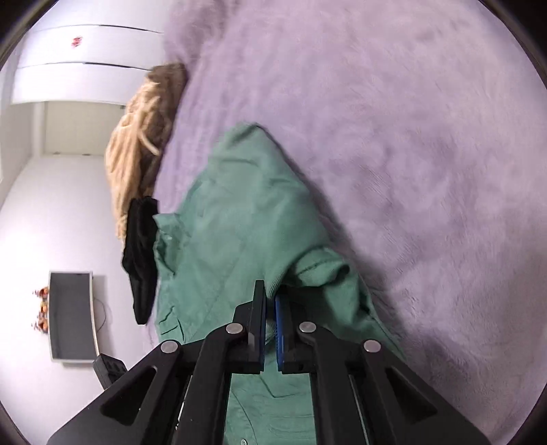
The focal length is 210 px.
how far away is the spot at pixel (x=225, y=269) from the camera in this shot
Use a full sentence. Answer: The depth of the spot at pixel (x=225, y=269) is 20.8 centimetres.
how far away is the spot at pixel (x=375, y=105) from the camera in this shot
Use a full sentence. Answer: The depth of the spot at pixel (x=375, y=105) is 11.1 centimetres.
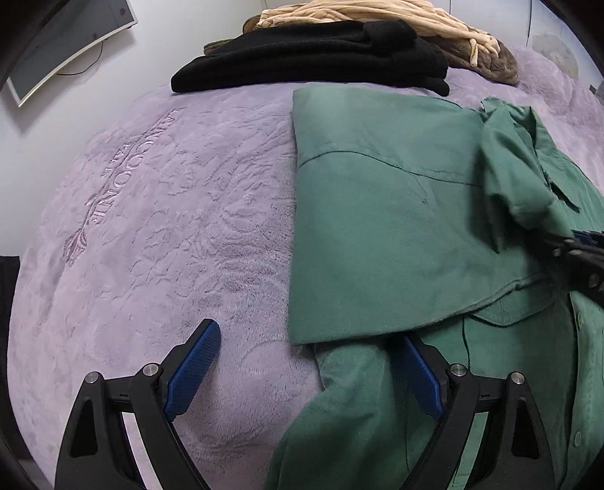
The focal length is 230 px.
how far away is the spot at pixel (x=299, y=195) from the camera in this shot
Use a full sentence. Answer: The depth of the spot at pixel (x=299, y=195) is 13.2 centimetres.
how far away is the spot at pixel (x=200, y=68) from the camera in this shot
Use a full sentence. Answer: The depth of the spot at pixel (x=200, y=68) is 25.4 centimetres.
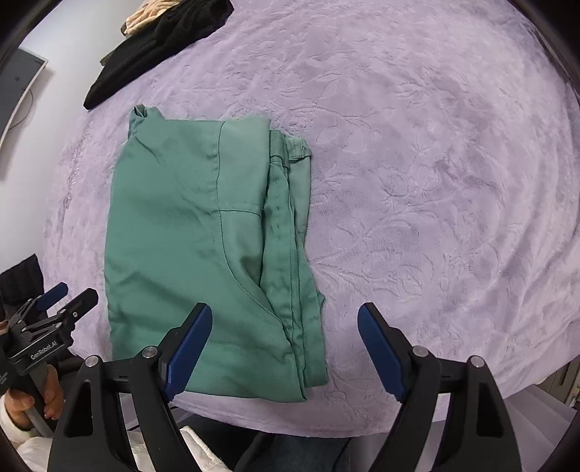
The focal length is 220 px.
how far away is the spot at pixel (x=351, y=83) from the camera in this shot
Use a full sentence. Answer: The depth of the spot at pixel (x=351, y=83) is 22.1 centimetres.
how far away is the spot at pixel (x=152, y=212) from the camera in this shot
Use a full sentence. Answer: The depth of the spot at pixel (x=152, y=212) is 20.6 centimetres.
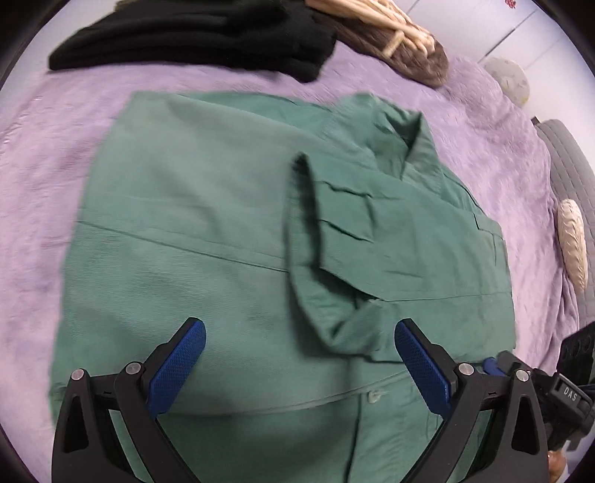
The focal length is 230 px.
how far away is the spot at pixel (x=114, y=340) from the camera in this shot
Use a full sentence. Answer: The depth of the spot at pixel (x=114, y=340) is 8.6 centimetres.
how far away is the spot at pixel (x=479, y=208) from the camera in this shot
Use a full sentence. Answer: The depth of the spot at pixel (x=479, y=208) is 27.5 centimetres.
